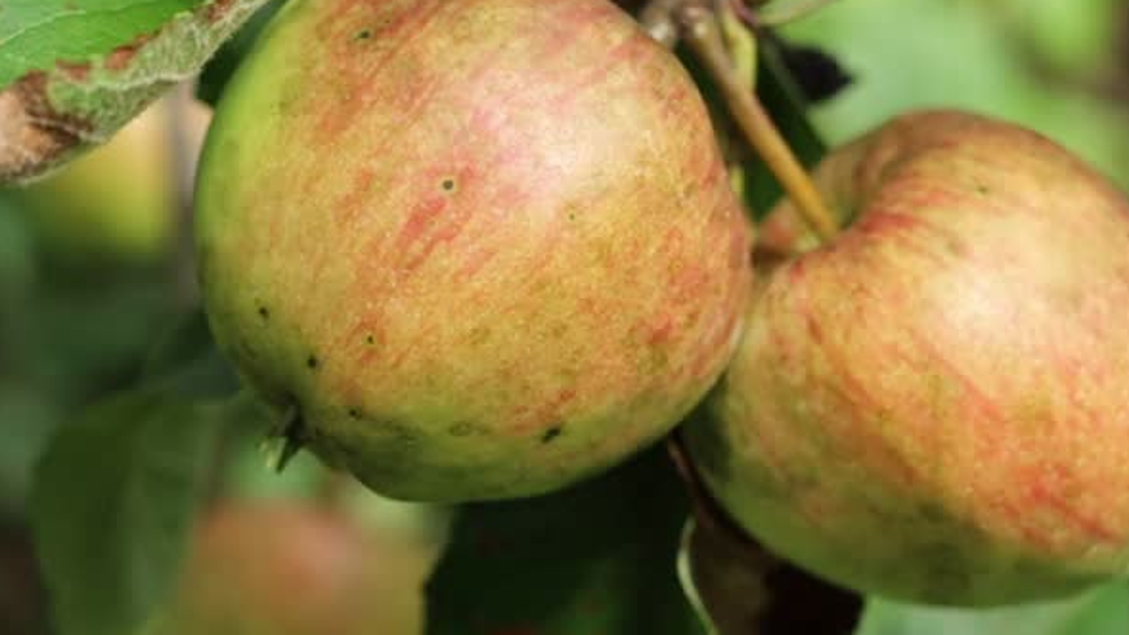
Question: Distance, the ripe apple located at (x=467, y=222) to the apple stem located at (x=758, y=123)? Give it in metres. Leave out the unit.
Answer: 0.057

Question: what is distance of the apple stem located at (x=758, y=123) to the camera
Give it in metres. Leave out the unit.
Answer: 0.363

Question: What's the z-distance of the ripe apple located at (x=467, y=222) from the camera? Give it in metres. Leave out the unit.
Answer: 0.321

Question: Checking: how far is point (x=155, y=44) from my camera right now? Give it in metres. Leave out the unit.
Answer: 0.313

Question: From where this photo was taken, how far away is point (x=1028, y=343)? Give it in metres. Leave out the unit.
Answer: 0.344

